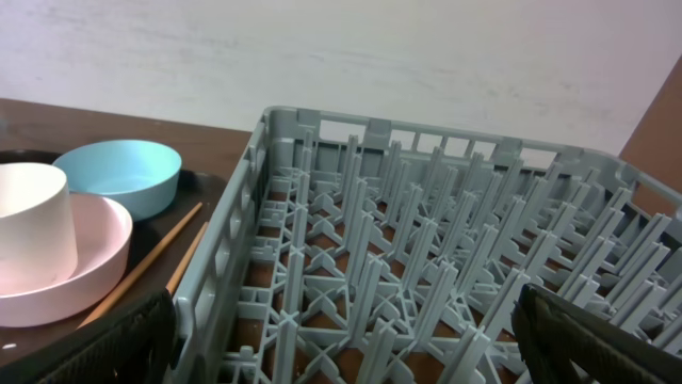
**How far is the white cup from the end of the gripper fingers? Reply in plain English.**
The white cup sits 25.0 centimetres from the gripper's fingertips.

**How far is the black tray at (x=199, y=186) from the end of the gripper fingers? Reply in plain English.**
The black tray sits 37.5 centimetres from the gripper's fingertips.

